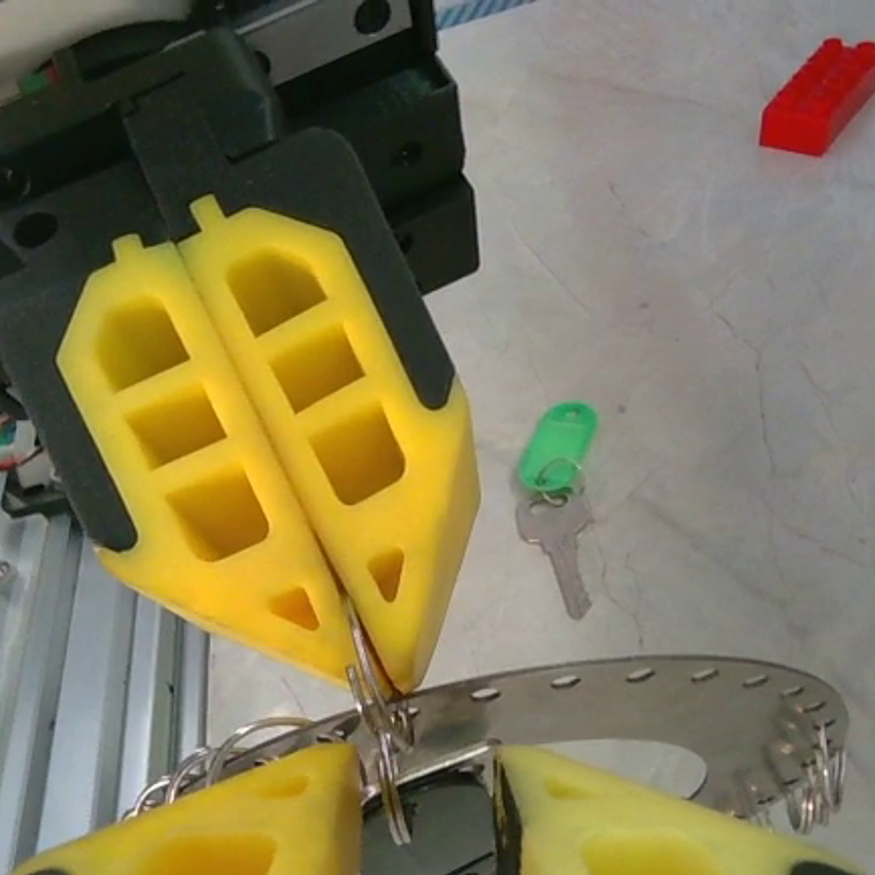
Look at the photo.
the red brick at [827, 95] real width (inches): 1.4
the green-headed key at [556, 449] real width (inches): 0.9
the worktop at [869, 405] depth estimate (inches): 11.5
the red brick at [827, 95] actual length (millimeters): 67
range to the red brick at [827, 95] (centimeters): 37.5
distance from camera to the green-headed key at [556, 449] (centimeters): 30.9
